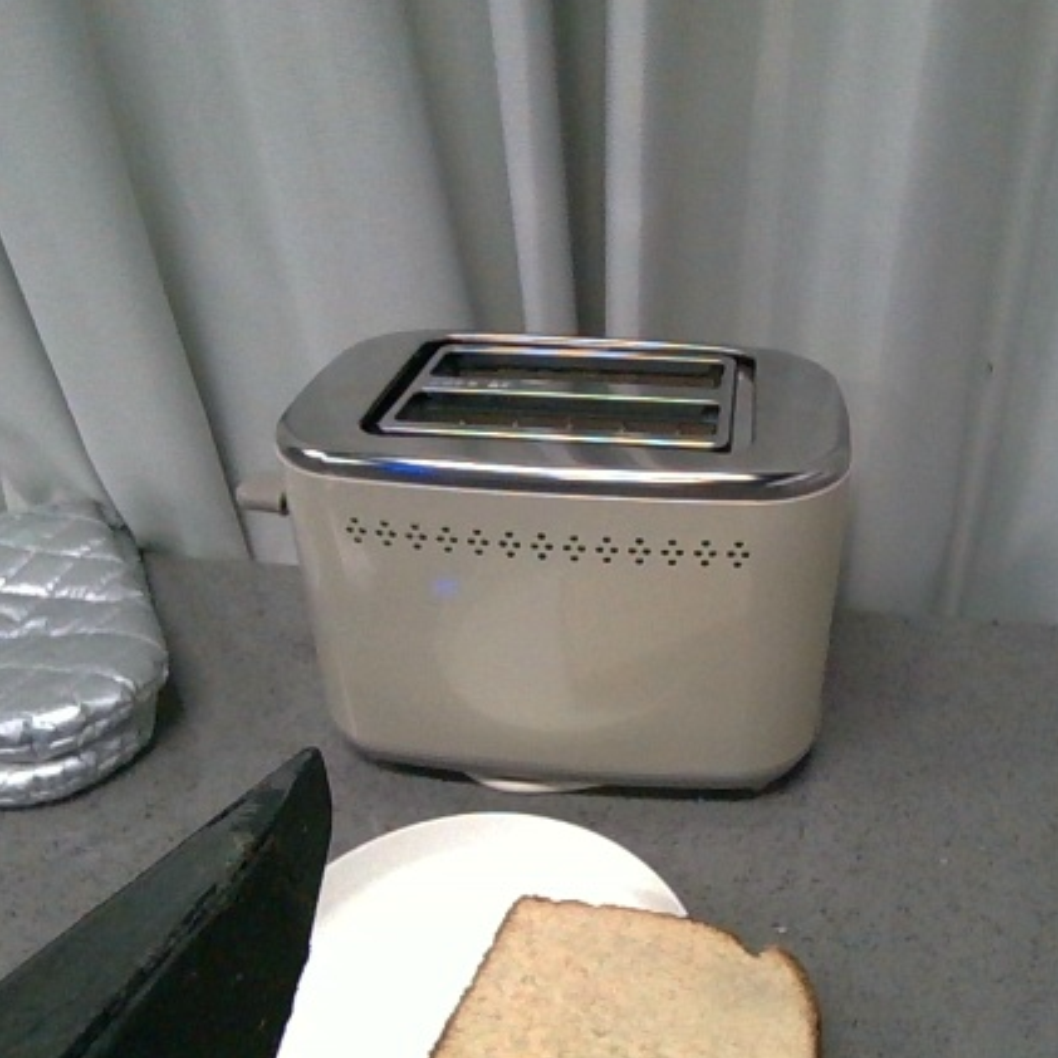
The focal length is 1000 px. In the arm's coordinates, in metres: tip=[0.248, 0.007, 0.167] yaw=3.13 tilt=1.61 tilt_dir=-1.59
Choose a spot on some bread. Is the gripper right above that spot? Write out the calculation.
Bread: pixel (627, 1031)
Going straight down, the gripper lands: below the image
Offset right in the image ~ -0.019 m
Offset up in the image ~ 0.157 m
Image right, in the arm's axes = (cos(yaw), sin(yaw)) = (cos(3.13), sin(3.13)) = (-1.000, 0.012)
Image up, in the arm's axes = (-sin(yaw), cos(yaw)) = (-0.012, -1.000)
Move = offset right * image right + offset up * image up = -0.019 * (-1.000, 0.012) + 0.157 * (-0.012, -1.000) = (0.017, -0.157) m
New position = tip + move = (0.248, 0.007) + (0.017, -0.157) = (0.265, -0.150) m
Distance to move = sqrt(0.017**2 + (-0.157)**2) = 0.158 m
Lined up (within 0.02 m)? 0.158 >= 0.02, so no
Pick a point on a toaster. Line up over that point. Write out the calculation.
Toaster: pixel (574, 569)
Going straight down, the gripper lands: below the image
Offset right in the image ~ -0.038 m
Offset up in the image ~ 0.289 m
Image right, in the arm's axes = (cos(yaw), sin(yaw)) = (cos(3.13), sin(3.13)) = (-1.000, 0.012)
Image up, in the arm's axes = (-sin(yaw), cos(yaw)) = (-0.012, -1.000)
Move = offset right * image right + offset up * image up = -0.038 * (-1.000, 0.012) + 0.289 * (-0.012, -1.000) = (0.035, -0.289) m
New position = tip + move = (0.248, 0.007) + (0.035, -0.289) = (0.283, -0.282) m
Distance to move = sqrt(0.035**2 + (-0.289)**2) = 0.291 m
Lined up before moving (within 0.02 m)? 0.291 >= 0.02, so no
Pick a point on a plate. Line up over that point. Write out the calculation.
Plate: pixel (403, 941)
Going straight down, the gripper lands: below the image
Offset right in the image ~ -0.115 m
Offset up in the image ~ 0.218 m
Image right, in the arm's axes = (cos(yaw), sin(yaw)) = (cos(3.13), sin(3.13)) = (-1.000, 0.012)
Image up, in the arm's axes = (-sin(yaw), cos(yaw)) = (-0.012, -1.000)
Move = offset right * image right + offset up * image up = -0.115 * (-1.000, 0.012) + 0.218 * (-0.012, -1.000) = (0.112, -0.219) m
New position = tip + move = (0.248, 0.007) + (0.112, -0.219) = (0.360, -0.212) m
Distance to move = sqrt(0.112**2 + (-0.219)**2) = 0.246 m
Lined up before moving (within 0.02 m)? 0.246 >= 0.02, so no
